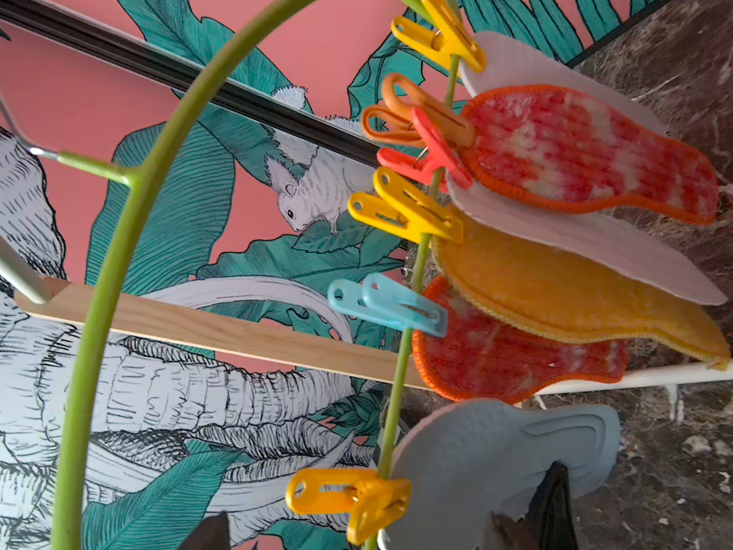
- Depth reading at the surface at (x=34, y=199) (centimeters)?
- 57.2 centimetres.
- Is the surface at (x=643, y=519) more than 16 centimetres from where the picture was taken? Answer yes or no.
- Yes.
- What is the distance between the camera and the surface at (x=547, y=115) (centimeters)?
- 22.5 centimetres.
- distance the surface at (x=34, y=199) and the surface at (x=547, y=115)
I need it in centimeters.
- 69.1 centimetres.
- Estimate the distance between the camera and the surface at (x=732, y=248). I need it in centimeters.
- 29.9 centimetres.
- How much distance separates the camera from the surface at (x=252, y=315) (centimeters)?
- 68.4 centimetres.
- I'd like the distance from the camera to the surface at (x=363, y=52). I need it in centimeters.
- 58.9 centimetres.
